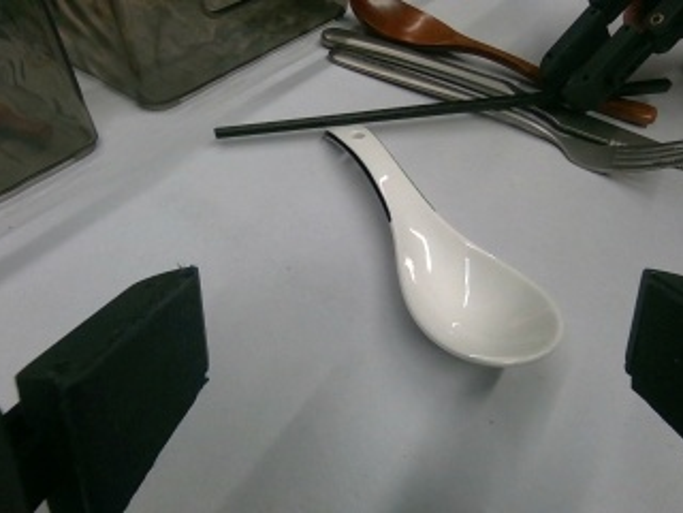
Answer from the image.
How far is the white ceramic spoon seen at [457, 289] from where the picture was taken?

Estimated at 14.7 cm.

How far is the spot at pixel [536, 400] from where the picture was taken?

Estimated at 13.7 cm.

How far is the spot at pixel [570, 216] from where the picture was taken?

Estimated at 18.8 cm.

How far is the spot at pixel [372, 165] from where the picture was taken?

Estimated at 18.0 cm.

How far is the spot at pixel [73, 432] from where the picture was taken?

Estimated at 6.0 cm.

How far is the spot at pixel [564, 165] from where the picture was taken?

Estimated at 21.0 cm.

